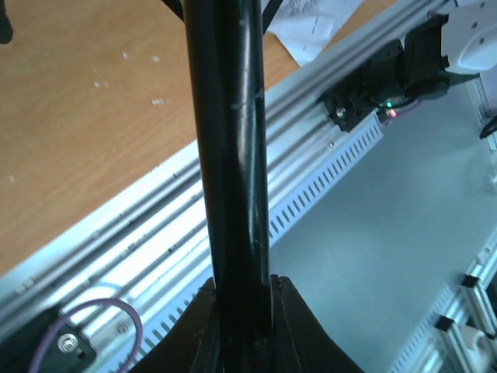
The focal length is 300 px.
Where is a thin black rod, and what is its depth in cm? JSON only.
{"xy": [223, 27], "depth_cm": 5.6}
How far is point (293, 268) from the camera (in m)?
0.42
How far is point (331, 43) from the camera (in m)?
0.45
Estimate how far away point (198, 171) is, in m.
0.36
